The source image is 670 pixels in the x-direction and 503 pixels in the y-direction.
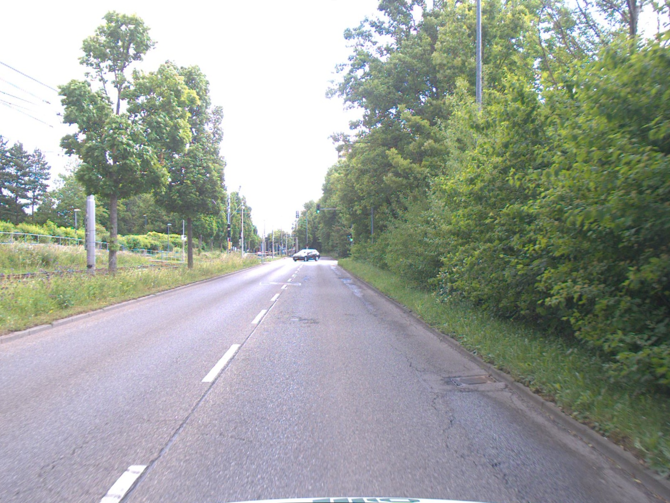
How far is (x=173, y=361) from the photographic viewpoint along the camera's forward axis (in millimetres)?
9207

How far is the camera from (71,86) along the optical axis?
20.0 m

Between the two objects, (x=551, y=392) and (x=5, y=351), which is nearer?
(x=551, y=392)

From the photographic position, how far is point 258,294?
76.2ft

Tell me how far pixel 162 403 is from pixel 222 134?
29.4 metres

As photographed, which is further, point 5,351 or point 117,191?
point 117,191

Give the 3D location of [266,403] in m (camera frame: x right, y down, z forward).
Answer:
(-0.68, 1.43, 6.68)

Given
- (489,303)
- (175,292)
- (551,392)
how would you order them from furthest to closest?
(175,292), (489,303), (551,392)

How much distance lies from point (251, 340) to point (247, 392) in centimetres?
406

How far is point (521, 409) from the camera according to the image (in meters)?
6.57

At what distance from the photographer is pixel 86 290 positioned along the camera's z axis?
16344 millimetres

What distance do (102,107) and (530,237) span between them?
15.8 meters

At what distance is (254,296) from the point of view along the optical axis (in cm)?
2213

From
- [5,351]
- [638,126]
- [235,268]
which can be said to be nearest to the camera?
[638,126]

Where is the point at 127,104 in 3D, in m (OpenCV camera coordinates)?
(-6.69, -4.50, 21.71)

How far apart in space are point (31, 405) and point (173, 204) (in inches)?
1129

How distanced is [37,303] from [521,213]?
9.79m

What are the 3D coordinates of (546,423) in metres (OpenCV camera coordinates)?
(1.89, 1.46, 6.07)

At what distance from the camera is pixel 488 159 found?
507 inches

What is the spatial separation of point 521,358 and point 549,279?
1.00m

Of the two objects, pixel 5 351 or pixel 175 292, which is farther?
pixel 175 292

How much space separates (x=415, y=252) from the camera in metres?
21.1

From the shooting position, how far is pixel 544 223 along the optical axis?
7917 mm
